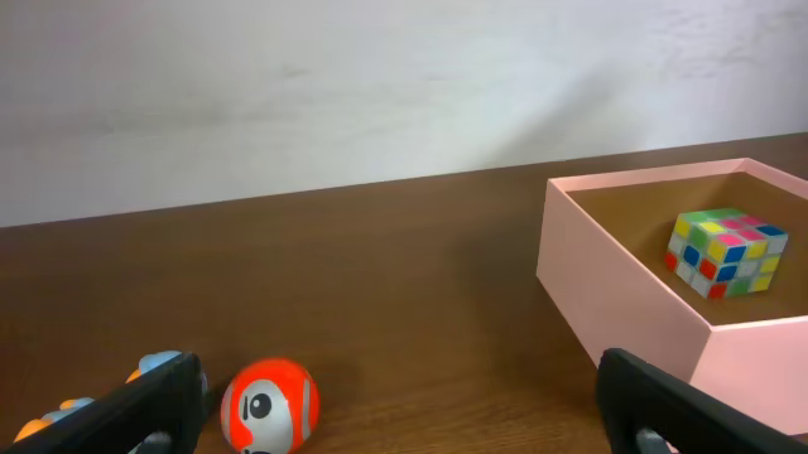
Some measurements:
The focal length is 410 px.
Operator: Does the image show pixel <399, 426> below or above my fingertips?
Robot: Below.
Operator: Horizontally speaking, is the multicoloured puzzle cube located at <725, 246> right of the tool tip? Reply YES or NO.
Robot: YES.
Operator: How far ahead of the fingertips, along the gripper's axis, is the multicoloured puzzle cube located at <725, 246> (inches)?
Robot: 8.2 in.
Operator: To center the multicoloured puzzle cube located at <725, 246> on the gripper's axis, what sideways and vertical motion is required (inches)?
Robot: 9.9 in right, 3.2 in down.
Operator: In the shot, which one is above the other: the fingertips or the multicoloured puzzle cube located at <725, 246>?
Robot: The multicoloured puzzle cube located at <725, 246>.
